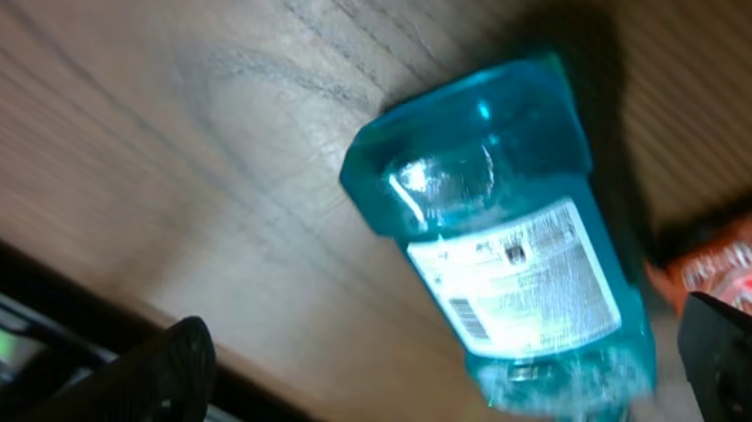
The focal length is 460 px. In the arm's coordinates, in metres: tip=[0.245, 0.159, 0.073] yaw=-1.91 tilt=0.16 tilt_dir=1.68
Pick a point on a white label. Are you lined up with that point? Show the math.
White label: at (515, 279)
Spot straight below the gripper: (453, 222)
Error right in the image ≈ 0.020 m
Error up in the image ≈ -0.020 m
Image right, in the arm's axes = (cos(yaw), sin(yaw)) = (cos(-1.91), sin(-1.91)) = (-0.333, -0.943)
Image up, in the arm's axes = (-sin(yaw), cos(yaw)) = (0.943, -0.333)
Move = error right * image right + error up * image up = 0.020 * (-0.333, -0.943) + (-0.020) * (0.943, -0.333) = (-0.026, -0.012) m
Goal = tip + move = (0.245, 0.159) + (-0.026, -0.012) = (0.219, 0.147) m
Length of the move = sqrt((-0.026)^2 + (-0.012)^2) = 0.029 m
Lined up (within 0.02 m)? 0.029 >= 0.02, so no
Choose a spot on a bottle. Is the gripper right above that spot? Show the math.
Bottle: at (468, 165)
Spot straight below the gripper: (453, 222)
Error right in the image ≈ 0.003 m
Error up in the image ≈ 0.018 m
Image right, in the arm's axes = (cos(yaw), sin(yaw)) = (cos(-1.91), sin(-1.91)) = (-0.333, -0.943)
Image up, in the arm's axes = (-sin(yaw), cos(yaw)) = (0.943, -0.333)
Move = error right * image right + error up * image up = 0.003 * (-0.333, -0.943) + 0.018 * (0.943, -0.333) = (0.016, -0.009) m
Goal = tip + move = (0.245, 0.159) + (0.016, -0.009) = (0.261, 0.150) m
Length of the move = sqrt(0.016^2 + (-0.009)^2) = 0.018 m
Lined up (within 0.02 m)? 0.018 < 0.02, so yes
